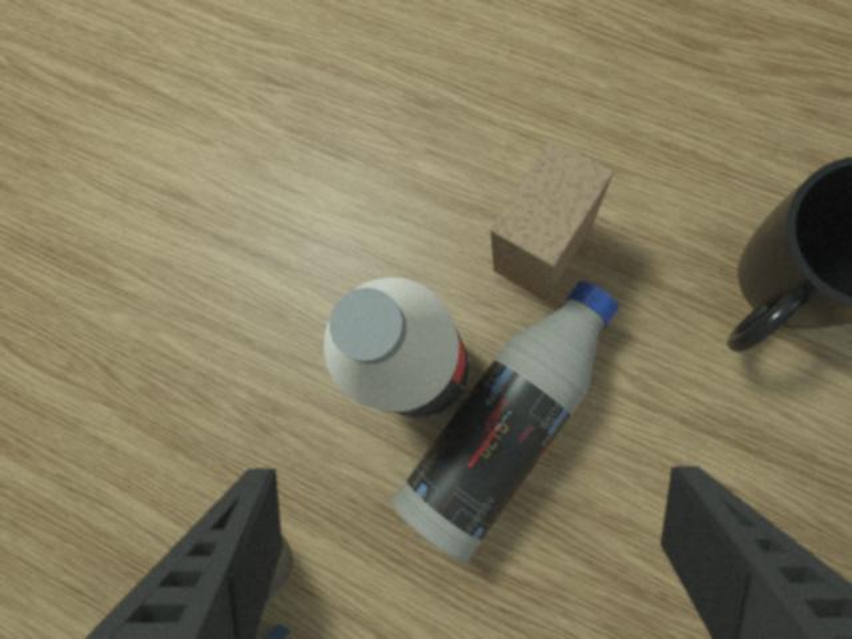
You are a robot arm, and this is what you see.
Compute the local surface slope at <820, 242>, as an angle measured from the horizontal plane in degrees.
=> 1
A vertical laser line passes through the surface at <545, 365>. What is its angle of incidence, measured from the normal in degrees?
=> 2
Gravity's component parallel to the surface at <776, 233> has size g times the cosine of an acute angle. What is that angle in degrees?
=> 1
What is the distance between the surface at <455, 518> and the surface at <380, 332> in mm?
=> 147
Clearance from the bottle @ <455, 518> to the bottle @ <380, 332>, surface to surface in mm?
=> 5
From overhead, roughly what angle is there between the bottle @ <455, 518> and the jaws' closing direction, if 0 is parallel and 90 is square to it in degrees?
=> 53
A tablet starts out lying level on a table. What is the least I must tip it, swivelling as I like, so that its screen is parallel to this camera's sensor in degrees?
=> 13
